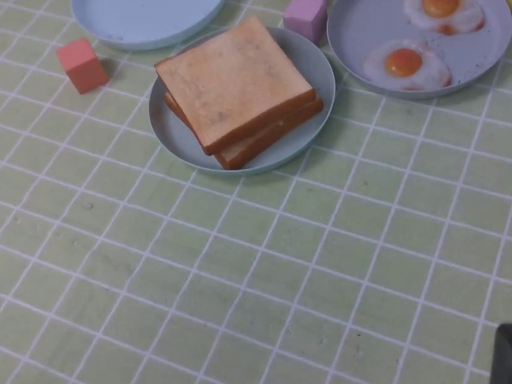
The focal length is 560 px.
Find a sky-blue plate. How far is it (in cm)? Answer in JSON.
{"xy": [133, 23], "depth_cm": 65.3}
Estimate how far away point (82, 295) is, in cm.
49.0
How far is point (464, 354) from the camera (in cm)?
43.0
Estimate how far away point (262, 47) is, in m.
0.548
